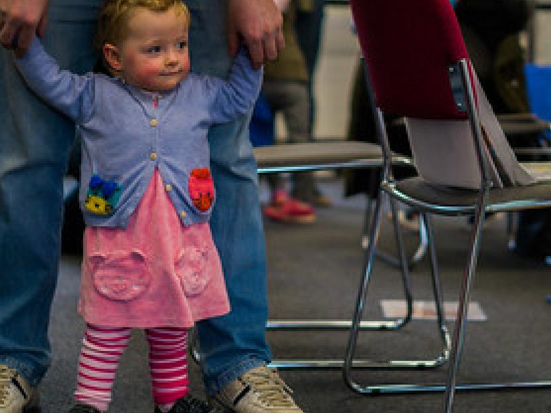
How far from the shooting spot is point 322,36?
1068cm

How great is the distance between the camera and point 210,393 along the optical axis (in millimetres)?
2926

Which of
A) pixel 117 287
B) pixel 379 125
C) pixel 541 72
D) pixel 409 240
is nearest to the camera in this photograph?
pixel 117 287

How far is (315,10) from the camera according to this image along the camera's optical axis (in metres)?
8.21

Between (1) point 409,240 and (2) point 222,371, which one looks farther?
(1) point 409,240

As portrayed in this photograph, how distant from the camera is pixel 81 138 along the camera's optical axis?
8.92 ft

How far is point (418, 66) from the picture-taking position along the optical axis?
2.74 metres

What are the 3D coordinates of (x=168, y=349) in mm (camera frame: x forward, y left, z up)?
(2753, 166, -222)

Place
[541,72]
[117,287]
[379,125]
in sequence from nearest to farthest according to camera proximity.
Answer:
1. [117,287]
2. [379,125]
3. [541,72]

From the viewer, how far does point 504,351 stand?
150 inches

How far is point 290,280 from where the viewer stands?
5242 millimetres

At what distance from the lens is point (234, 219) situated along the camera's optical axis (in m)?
2.91

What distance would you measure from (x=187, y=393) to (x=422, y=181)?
635 millimetres

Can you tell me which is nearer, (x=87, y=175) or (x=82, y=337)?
(x=87, y=175)

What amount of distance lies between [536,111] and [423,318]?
13.9ft

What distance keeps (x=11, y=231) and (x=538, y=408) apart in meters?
0.99

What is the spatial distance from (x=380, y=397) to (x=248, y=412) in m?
0.48

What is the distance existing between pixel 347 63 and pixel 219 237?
26.5ft

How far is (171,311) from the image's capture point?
2.62 m

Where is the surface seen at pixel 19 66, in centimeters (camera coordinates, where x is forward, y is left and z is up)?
(262, 38, 21)

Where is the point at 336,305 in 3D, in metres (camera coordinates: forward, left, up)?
(4.63, -0.16, -0.26)

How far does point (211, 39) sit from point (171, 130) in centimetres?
22

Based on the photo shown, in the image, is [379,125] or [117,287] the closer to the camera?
[117,287]
